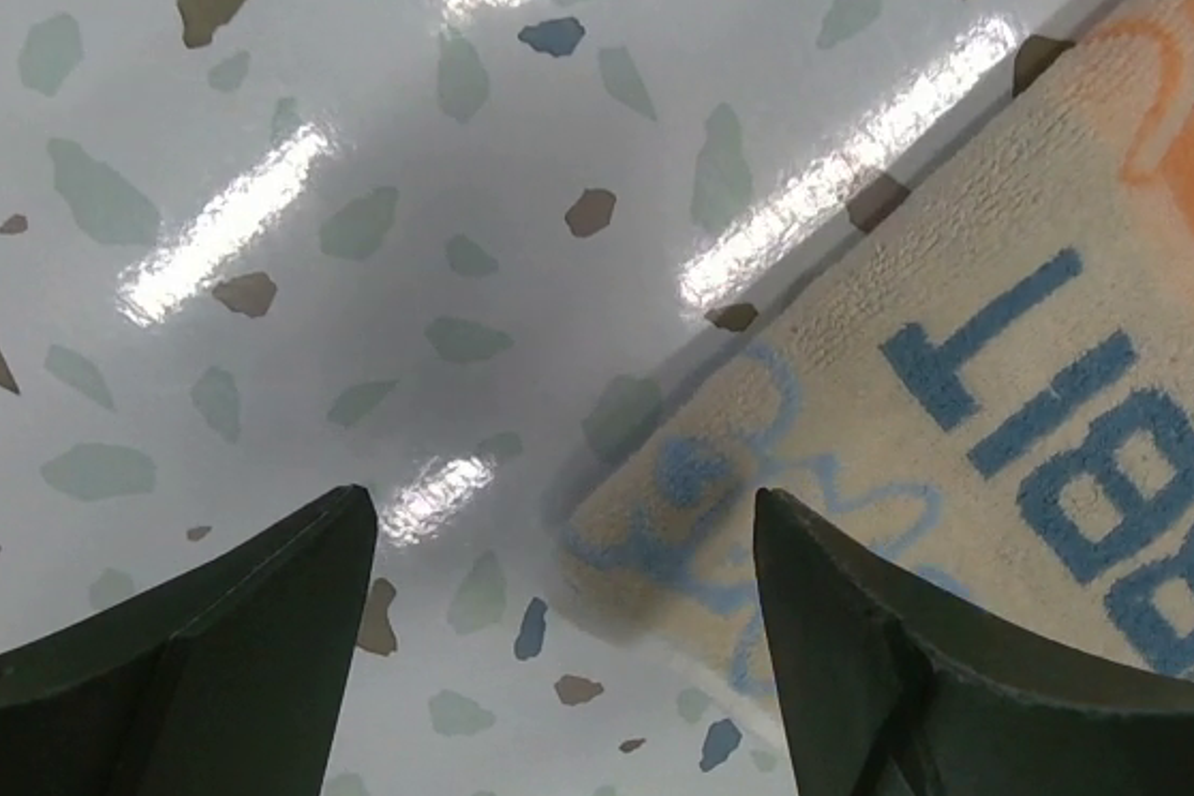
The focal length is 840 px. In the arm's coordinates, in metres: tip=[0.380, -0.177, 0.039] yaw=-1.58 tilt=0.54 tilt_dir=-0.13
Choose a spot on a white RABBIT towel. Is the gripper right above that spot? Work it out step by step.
White RABBIT towel: pixel (1021, 401)
Spot straight below the gripper: (556, 447)
Gap right in the picture ~ 0.097 m
Gap up in the picture ~ 0.010 m
Picture right, in the arm's axes = (cos(yaw), sin(yaw)) = (cos(-1.58), sin(-1.58)) = (-0.009, -1.000)
Picture up, in the arm's axes = (-sin(yaw), cos(yaw)) = (1.000, -0.009)
Move = gap right * picture right + gap up * picture up = 0.097 * (-0.009, -1.000) + 0.010 * (1.000, -0.009) = (0.009, -0.097) m
Goal = tip + move = (0.380, -0.177) + (0.009, -0.097) = (0.389, -0.274) m
Distance to move = sqrt(0.009**2 + (-0.097)**2) = 0.097 m
Lined up (within 0.02 m)? 0.097 >= 0.02, so no
